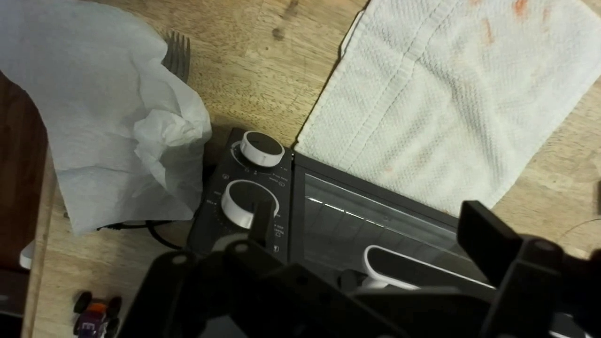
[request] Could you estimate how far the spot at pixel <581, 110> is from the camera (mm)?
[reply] Approx. 413 millimeters.
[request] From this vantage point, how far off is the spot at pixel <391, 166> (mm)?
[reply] Approx. 425 millimeters.
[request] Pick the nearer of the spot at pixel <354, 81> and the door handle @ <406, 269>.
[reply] The door handle @ <406, 269>.
